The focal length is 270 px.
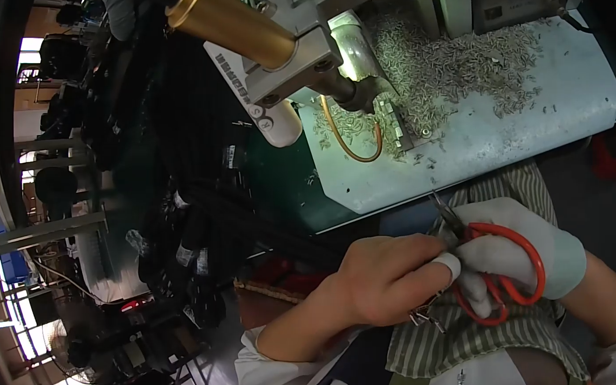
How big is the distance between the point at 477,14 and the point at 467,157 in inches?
6.16

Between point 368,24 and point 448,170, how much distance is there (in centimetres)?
20.2

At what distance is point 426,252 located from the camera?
0.507 feet

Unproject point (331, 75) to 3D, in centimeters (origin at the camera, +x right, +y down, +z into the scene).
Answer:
(1.0, -5.8, 12.6)

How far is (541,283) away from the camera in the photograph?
0.114m

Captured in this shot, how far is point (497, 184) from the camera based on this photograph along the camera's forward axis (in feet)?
1.222

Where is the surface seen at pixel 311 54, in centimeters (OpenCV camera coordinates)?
(-0.1, -5.1, 9.2)

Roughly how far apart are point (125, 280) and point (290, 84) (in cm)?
108.9

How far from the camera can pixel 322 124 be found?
327 mm

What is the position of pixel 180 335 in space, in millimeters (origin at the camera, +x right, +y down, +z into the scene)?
(-1020, 1032, 1683)

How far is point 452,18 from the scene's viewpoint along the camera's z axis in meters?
0.200

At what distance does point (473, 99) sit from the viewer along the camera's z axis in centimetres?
23.1

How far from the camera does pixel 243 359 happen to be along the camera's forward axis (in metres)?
0.317

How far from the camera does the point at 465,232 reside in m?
0.169

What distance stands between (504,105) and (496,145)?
0.146 ft

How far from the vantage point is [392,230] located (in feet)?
1.512
